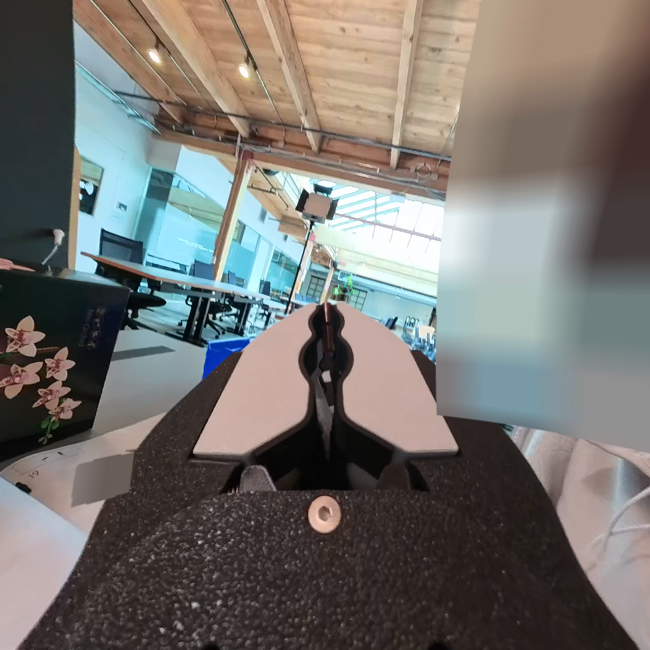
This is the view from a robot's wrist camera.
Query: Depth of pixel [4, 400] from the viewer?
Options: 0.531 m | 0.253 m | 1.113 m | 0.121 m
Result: 0.253 m
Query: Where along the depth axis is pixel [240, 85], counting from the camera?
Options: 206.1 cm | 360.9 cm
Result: 360.9 cm
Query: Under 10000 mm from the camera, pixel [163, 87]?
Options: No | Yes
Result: Yes
